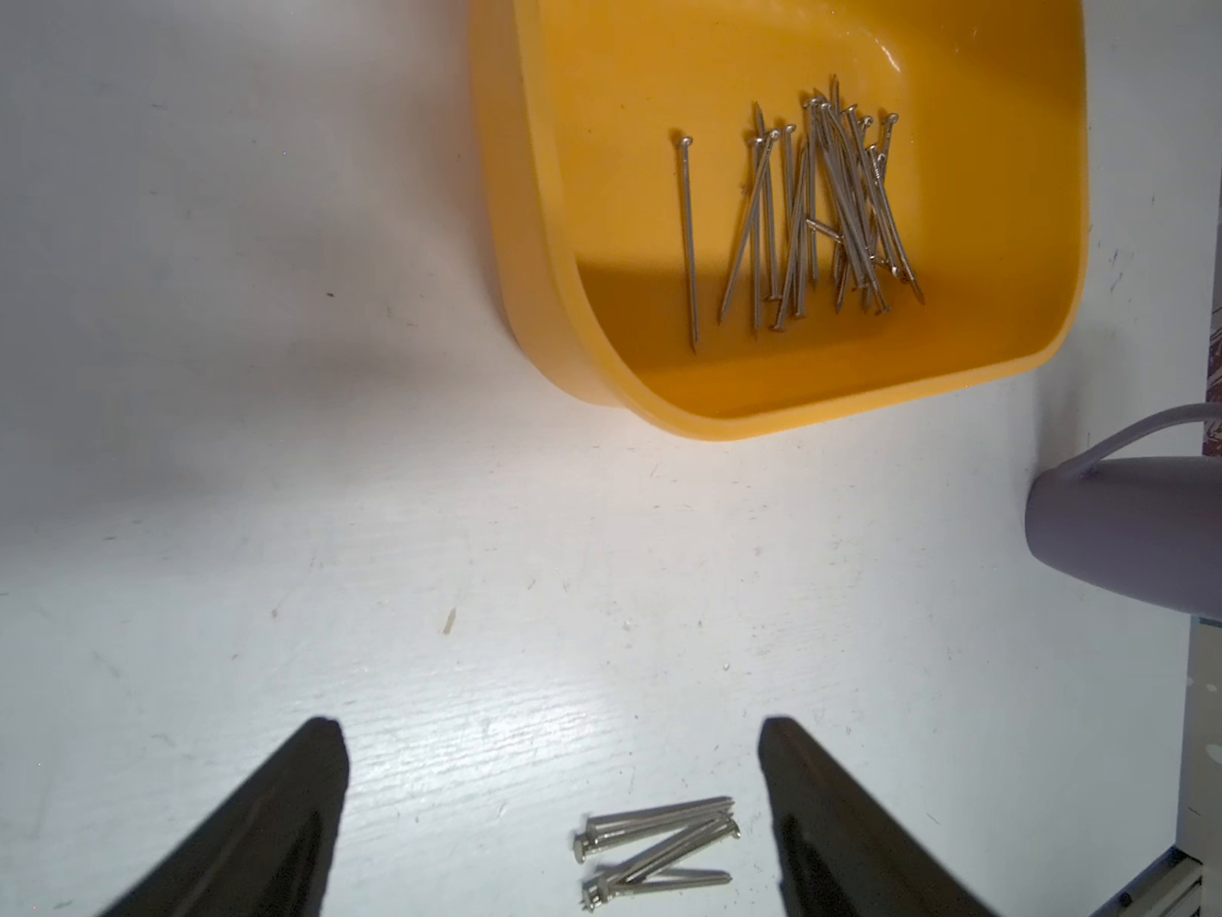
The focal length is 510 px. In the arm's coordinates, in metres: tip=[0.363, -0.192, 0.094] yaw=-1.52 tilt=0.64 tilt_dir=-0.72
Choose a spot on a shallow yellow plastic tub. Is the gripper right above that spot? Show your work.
Shallow yellow plastic tub: at (593, 74)
Where the gripper would land: (444, 608)
Error right in the picture ≈ 0.053 m
Error up in the picture ≈ 0.171 m
Picture right, in the arm's axes = (cos(yaw), sin(yaw)) = (cos(-1.52), sin(-1.52)) = (0.051, -0.999)
Picture up, in the arm's axes = (-sin(yaw), cos(yaw)) = (0.999, 0.051)
Move = error right × picture right + error up × picture up = 0.053 × (0.051, -0.999) + 0.171 × (0.999, 0.051) = (0.174, -0.044) m
Goal = tip + move = (0.363, -0.192) + (0.174, -0.044) = (0.537, -0.236) m
Distance to move = √(0.174² + (-0.044)²) = 0.179 m
Lined up (within 0.02 m)? 0.179 ≥ 0.02, so no
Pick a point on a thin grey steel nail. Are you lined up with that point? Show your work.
Thin grey steel nail: at (684, 141)
Where the gripper would land: (444, 608)
Error right in the picture ≈ 0.090 m
Error up in the picture ≈ 0.156 m
Picture right, in the arm's axes = (cos(yaw), sin(yaw)) = (cos(-1.52), sin(-1.52)) = (0.051, -0.999)
Picture up, in the arm's axes = (-sin(yaw), cos(yaw)) = (0.999, 0.051)
Move = error right × picture right + error up × picture up = 0.090 × (0.051, -0.999) + 0.156 × (0.999, 0.051) = (0.160, -0.082) m
Goal = tip + move = (0.363, -0.192) + (0.160, -0.082) = (0.523, -0.274) m
Distance to move = √(0.160² + (-0.082)²) = 0.180 m
Lined up (within 0.02 m)? 0.180 ≥ 0.02, so no
